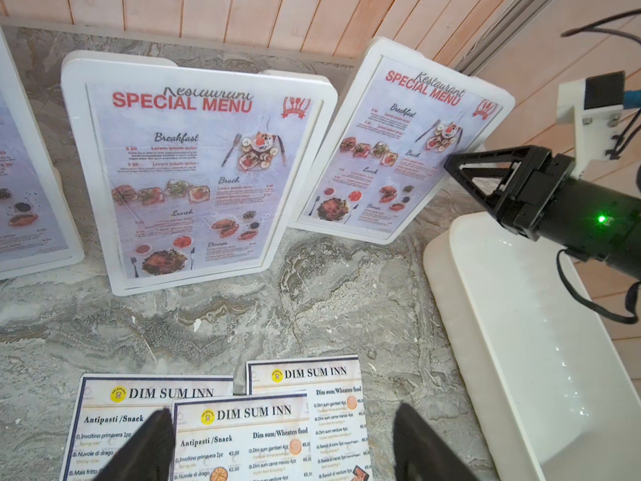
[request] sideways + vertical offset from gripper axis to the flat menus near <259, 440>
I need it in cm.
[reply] Move 2.3 centimeters to the left and 22.2 centimeters down.
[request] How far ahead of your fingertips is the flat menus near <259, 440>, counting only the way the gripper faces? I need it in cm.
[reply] Looks like 13.6 centimeters.
